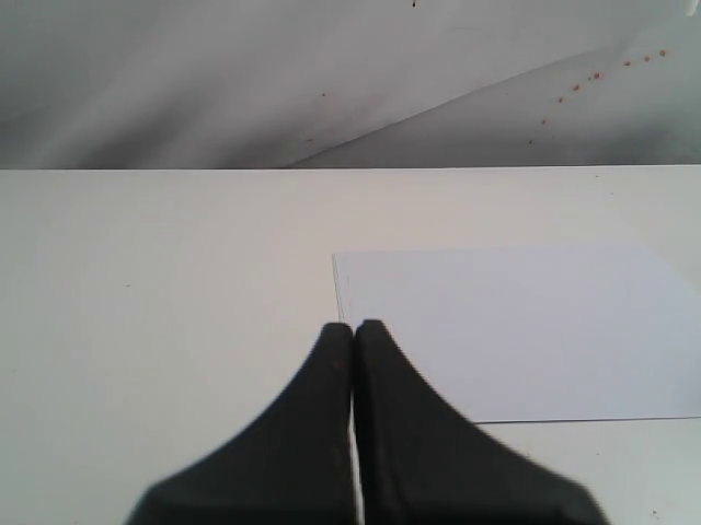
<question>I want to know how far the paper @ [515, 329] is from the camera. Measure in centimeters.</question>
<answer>46cm</answer>
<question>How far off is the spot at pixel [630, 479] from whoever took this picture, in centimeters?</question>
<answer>34cm</answer>
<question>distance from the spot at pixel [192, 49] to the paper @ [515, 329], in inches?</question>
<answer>22in</answer>
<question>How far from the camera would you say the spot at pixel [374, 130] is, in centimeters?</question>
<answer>88cm</answer>
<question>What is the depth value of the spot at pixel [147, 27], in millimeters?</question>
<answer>714mm</answer>
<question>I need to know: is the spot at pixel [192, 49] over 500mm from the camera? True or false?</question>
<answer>true</answer>
